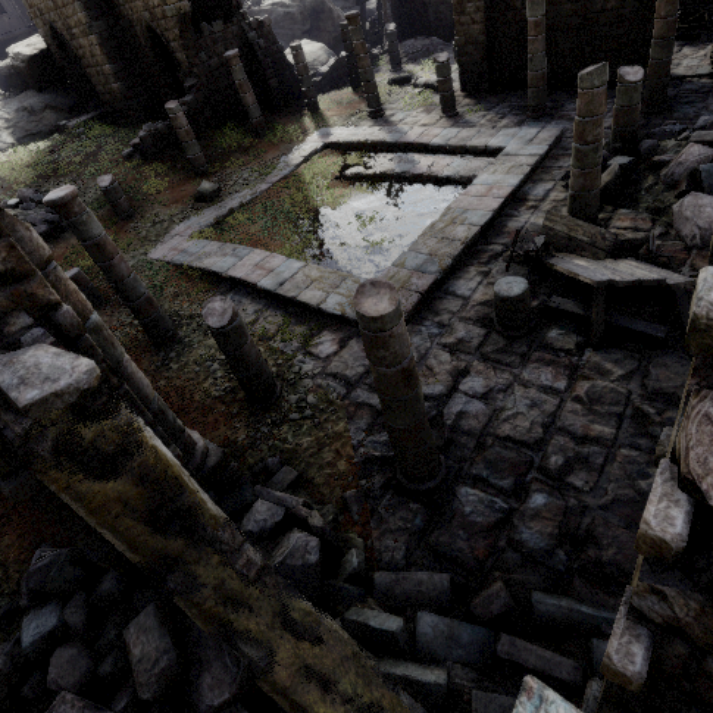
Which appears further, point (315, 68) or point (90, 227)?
point (315, 68)

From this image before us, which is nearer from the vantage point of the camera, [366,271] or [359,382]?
[359,382]

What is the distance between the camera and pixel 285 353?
9.79 meters

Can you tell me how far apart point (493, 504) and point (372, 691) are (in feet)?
9.29

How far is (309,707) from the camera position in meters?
4.37

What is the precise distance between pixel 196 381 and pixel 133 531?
583cm

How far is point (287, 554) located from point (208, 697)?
1474 mm

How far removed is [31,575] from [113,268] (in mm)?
5536

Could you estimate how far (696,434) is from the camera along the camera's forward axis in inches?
113

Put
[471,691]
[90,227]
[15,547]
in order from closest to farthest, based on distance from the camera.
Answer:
1. [471,691]
2. [15,547]
3. [90,227]

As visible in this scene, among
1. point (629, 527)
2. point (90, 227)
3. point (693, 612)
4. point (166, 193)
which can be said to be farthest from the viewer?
point (166, 193)

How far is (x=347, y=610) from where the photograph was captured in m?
5.59

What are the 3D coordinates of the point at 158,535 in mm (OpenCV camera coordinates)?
(-1709, 1518, 4183)

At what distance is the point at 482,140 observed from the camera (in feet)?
47.1

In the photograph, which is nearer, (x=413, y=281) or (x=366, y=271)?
(x=413, y=281)

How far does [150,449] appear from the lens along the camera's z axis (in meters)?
4.11

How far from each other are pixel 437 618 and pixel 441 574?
663 millimetres

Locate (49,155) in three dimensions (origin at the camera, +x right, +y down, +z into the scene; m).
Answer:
(-13.37, -8.80, 19.57)

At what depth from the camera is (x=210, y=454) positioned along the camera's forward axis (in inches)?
260

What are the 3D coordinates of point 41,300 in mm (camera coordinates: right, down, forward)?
(-2761, -505, 4064)

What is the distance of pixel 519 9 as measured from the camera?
16.0 meters

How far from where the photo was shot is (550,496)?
640 cm

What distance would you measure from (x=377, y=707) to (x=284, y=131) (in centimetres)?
1917
